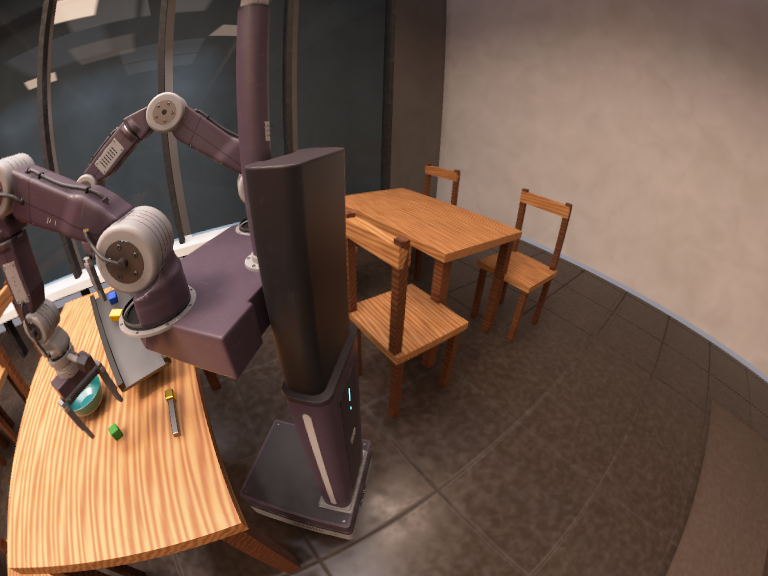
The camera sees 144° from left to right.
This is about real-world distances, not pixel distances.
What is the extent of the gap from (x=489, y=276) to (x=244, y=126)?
9.129 ft

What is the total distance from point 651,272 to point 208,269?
12.766 ft

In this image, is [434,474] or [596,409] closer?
[434,474]

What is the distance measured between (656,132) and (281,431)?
13.262 feet

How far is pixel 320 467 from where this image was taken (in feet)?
2.255

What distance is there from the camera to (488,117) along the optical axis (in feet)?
12.206

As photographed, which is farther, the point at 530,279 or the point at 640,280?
the point at 640,280

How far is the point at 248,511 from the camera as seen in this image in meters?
0.989

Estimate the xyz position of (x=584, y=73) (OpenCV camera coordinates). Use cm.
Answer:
(231.0, -247.2, 236.8)

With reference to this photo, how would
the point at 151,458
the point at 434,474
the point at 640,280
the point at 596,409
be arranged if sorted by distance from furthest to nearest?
1. the point at 640,280
2. the point at 596,409
3. the point at 434,474
4. the point at 151,458

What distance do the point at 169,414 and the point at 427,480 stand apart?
1105 millimetres

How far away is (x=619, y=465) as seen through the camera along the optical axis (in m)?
1.106

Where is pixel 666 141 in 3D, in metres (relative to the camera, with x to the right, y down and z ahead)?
(2.912, -1.510, 1.923)

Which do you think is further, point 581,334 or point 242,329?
point 581,334

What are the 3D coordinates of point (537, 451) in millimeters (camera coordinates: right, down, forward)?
(788, 840, 1279)

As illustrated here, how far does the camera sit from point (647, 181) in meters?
2.273

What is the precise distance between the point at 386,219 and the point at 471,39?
12.610 ft

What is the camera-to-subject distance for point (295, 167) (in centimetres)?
34.0

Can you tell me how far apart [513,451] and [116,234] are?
167.9cm

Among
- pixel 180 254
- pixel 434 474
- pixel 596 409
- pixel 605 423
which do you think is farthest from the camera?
pixel 180 254

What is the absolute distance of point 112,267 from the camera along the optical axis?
29.6 centimetres

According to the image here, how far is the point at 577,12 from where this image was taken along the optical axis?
2.008 metres

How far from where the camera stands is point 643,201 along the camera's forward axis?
2386 mm
